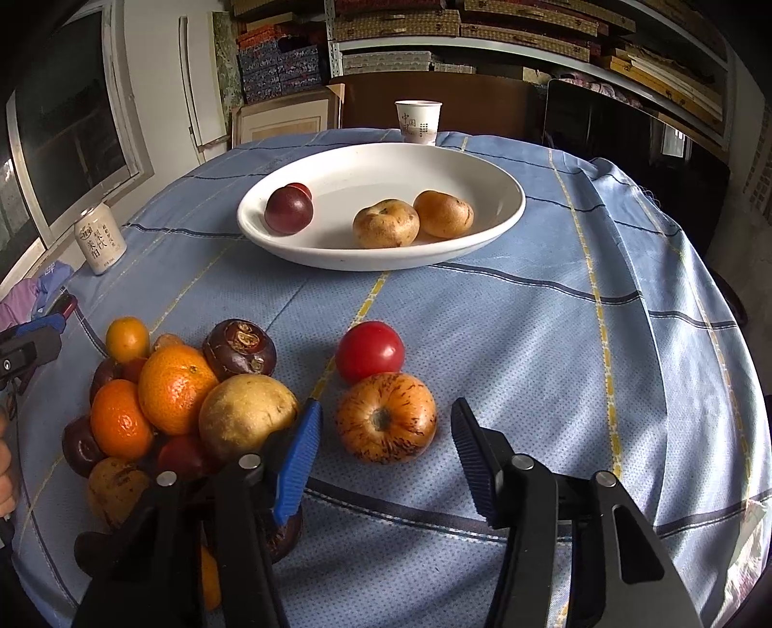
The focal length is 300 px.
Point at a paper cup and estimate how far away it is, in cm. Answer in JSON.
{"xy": [419, 121], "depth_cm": 37.0}
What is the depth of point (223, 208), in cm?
31.2
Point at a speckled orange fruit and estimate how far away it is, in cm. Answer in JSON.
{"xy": [386, 418], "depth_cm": 10.7}
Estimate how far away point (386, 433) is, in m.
0.106
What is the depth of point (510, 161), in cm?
38.5
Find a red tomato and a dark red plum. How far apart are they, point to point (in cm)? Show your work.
Red tomato: pixel (369, 351), depth ≈ 13.3 cm
Dark red plum: pixel (288, 210), depth ≈ 20.9 cm
Difference in the image plane ≈ 12.3 cm
Depth difference = 20.9 − 13.3 = 7.6 cm
Distance = √(difference in the image plane² + depth difference²) = √(12.3² + 7.6²) = 14.5 cm
